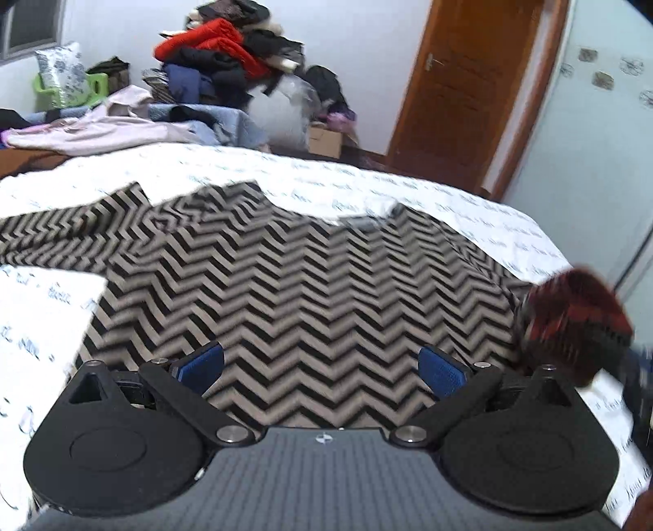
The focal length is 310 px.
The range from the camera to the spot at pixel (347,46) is 170.0 cm.
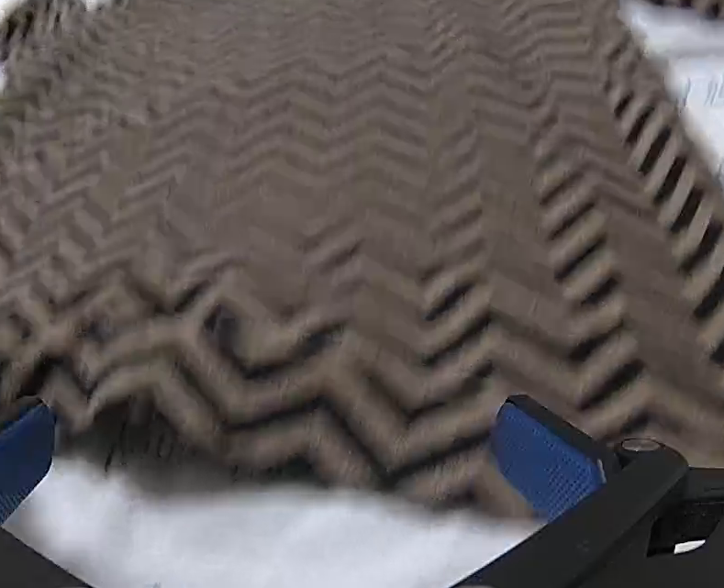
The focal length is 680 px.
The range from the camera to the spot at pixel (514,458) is 12.4 cm.
